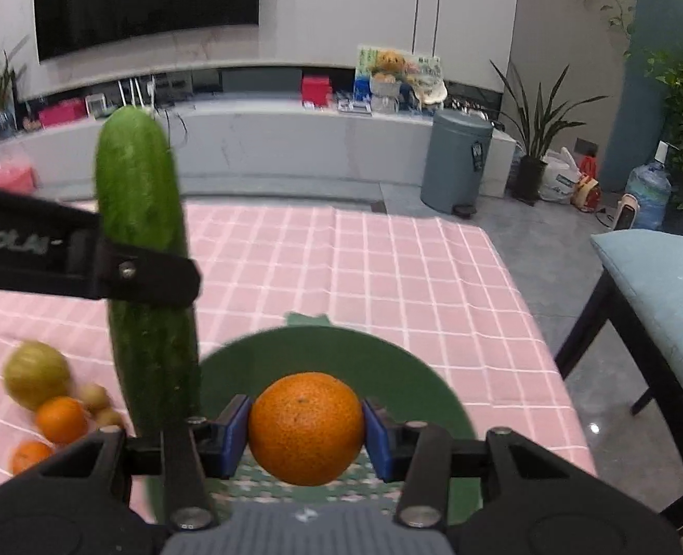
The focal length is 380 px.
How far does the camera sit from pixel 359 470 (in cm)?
26.4

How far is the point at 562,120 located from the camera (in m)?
1.63

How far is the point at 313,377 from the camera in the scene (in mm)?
127

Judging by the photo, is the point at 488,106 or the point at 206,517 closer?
the point at 206,517

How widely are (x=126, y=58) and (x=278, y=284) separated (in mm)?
1842

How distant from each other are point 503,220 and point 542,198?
46.0 centimetres

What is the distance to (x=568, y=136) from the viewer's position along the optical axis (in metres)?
1.81

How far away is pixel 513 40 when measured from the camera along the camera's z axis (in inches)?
59.39

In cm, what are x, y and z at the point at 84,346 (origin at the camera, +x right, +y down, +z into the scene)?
(-26.1, 6.6, 33.1)

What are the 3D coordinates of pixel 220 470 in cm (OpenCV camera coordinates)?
(-3.0, 4.8, 8.6)

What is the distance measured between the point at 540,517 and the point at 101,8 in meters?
2.15

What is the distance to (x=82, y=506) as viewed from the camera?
0.05 meters

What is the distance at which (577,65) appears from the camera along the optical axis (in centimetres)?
154.2

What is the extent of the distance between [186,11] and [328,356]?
5.910 ft

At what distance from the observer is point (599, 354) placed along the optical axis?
0.98 metres

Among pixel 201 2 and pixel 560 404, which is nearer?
pixel 560 404

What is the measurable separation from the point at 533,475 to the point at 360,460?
22.1cm

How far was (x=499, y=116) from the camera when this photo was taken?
1.76 m

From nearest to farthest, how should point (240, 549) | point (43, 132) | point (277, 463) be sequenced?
point (240, 549) < point (277, 463) < point (43, 132)

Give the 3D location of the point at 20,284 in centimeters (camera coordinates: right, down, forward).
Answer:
(-6.3, 0.0, 5.7)

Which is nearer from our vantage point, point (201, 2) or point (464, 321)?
point (464, 321)

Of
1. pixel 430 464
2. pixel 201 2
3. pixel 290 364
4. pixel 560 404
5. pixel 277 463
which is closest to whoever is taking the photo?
pixel 430 464

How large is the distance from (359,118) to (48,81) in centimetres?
173.0
